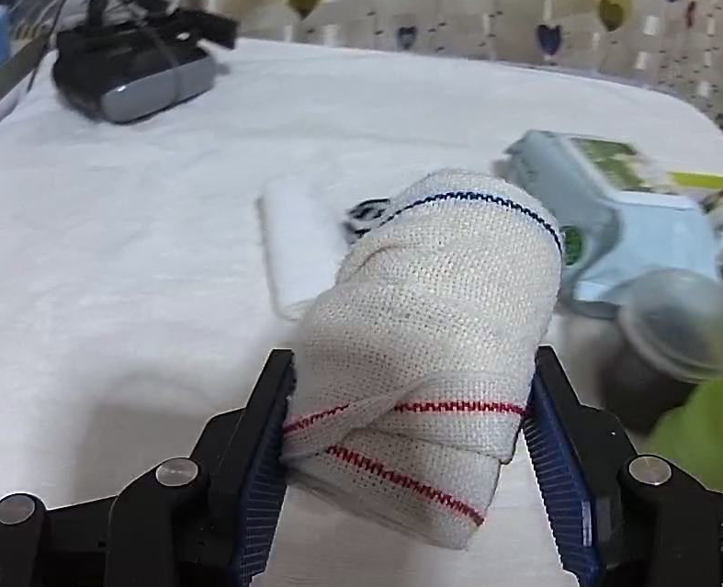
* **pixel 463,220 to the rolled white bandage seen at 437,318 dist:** 2.3 cm
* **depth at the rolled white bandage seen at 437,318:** 9.7 cm
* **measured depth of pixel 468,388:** 9.2 cm
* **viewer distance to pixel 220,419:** 9.9 cm
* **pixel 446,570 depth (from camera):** 20.4 cm
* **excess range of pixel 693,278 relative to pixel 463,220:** 14.3 cm
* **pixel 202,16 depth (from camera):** 45.6 cm
